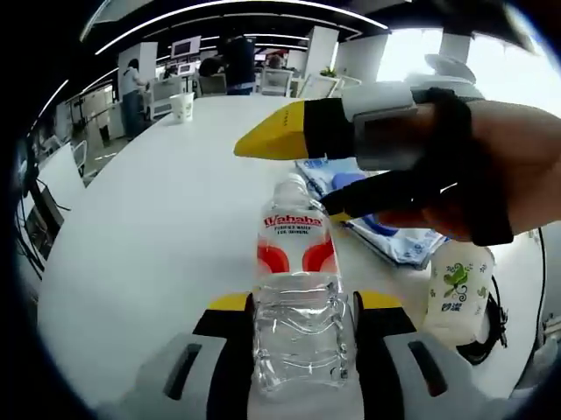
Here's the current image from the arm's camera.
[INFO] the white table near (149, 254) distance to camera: 5.2 inches
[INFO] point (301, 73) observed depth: 151.4 inches
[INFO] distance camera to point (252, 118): 17.1 inches
